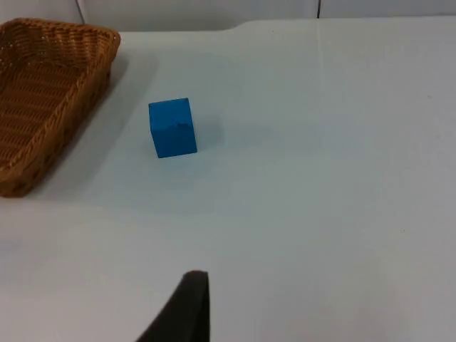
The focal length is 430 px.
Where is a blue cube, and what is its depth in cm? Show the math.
Pixel: (169, 117)
Endpoints: (167, 100), (176, 154)
Size in pixels = √((176 − 167)² + (154 − 100)²) = 55 px
Real size ≈ 6.6 cm
Distance = focal length × real size / size in pixels = 430 × 6.6 / 55 = 51.6 cm
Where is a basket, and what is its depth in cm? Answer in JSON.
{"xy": [55, 63], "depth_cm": 65.7}
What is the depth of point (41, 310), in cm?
41.7
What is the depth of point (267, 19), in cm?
72.2
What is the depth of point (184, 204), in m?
0.49
